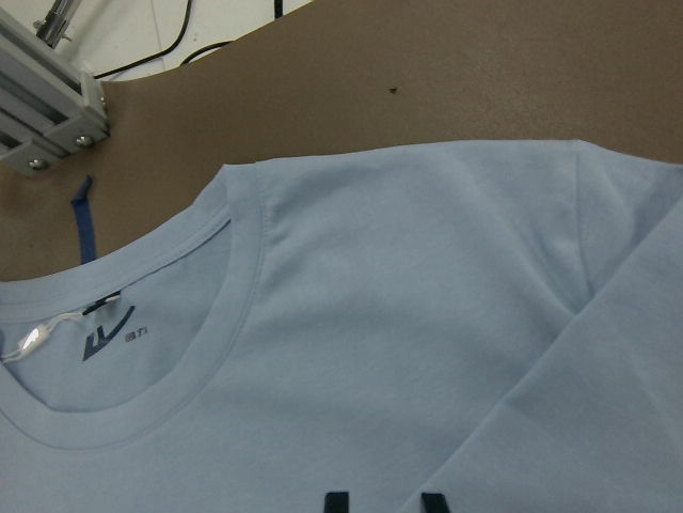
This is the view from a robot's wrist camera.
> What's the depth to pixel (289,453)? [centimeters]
20.6 cm
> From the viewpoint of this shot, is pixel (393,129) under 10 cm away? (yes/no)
no
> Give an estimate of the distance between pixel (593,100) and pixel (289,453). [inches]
7.9 in
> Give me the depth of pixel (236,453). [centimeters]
21.3 cm
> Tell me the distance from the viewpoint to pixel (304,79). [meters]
0.265 m
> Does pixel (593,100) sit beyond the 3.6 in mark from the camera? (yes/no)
yes
